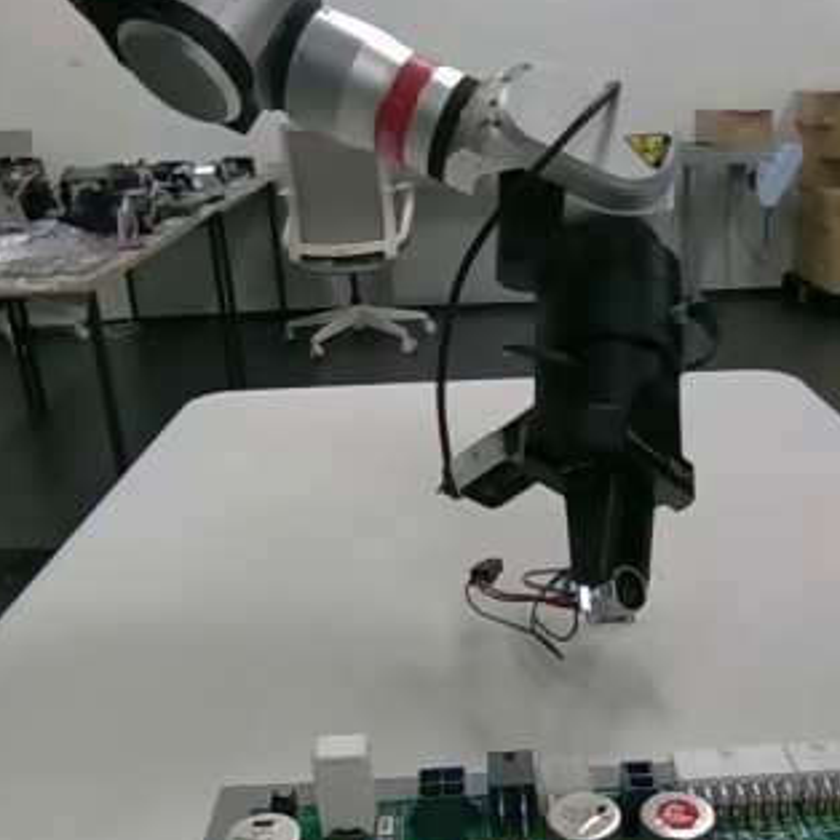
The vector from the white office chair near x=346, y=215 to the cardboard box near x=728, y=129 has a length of 184 centimeters.
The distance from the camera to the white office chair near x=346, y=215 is 423 centimeters.
